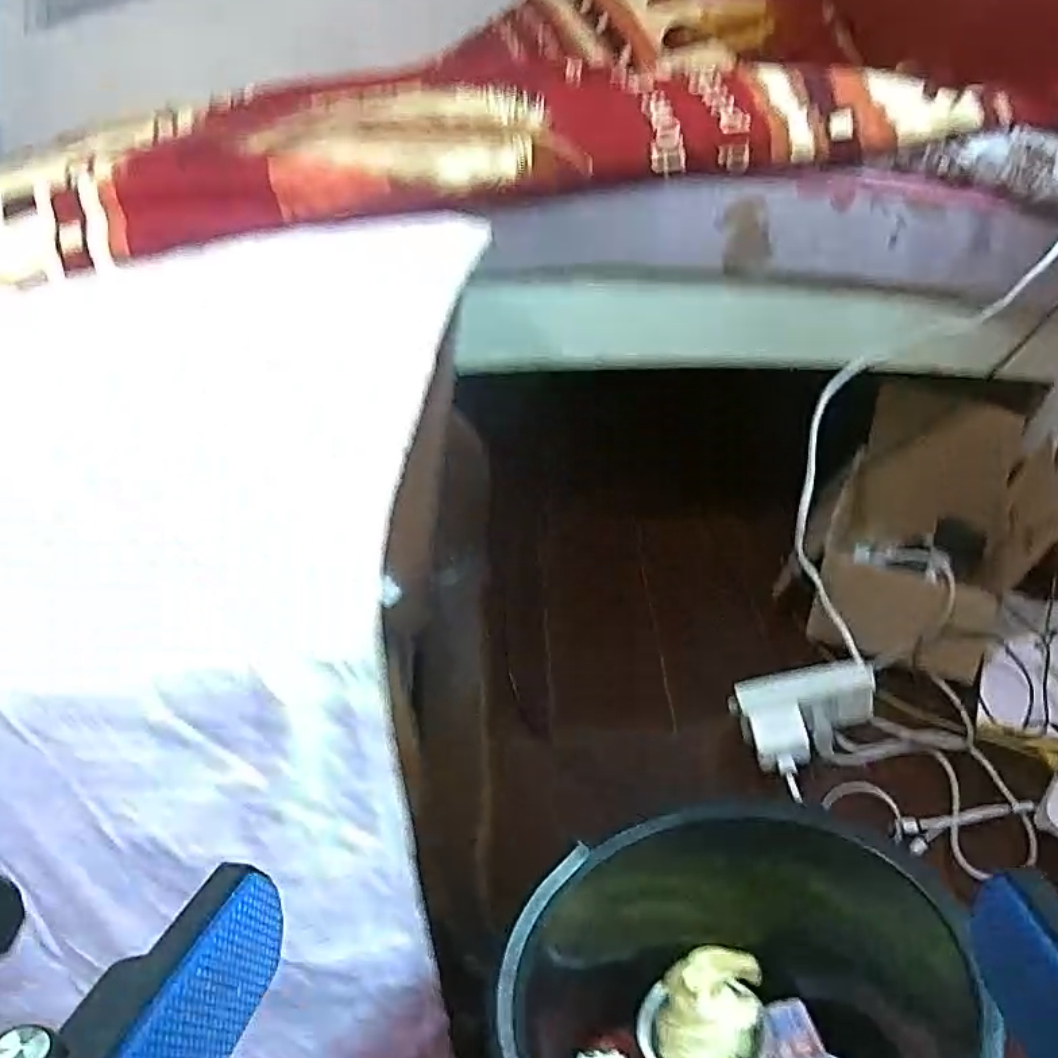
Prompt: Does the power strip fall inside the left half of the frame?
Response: No

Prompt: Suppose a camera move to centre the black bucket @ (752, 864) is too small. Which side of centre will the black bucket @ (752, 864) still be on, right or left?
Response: Right

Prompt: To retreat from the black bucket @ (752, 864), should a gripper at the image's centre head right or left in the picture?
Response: Left

